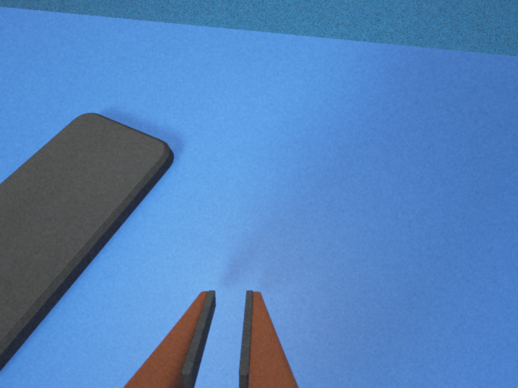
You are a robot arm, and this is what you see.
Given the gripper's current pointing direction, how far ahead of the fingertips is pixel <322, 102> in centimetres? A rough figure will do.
7 cm
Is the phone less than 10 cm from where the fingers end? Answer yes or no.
yes
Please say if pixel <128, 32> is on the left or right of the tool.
left
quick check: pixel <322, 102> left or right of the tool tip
right
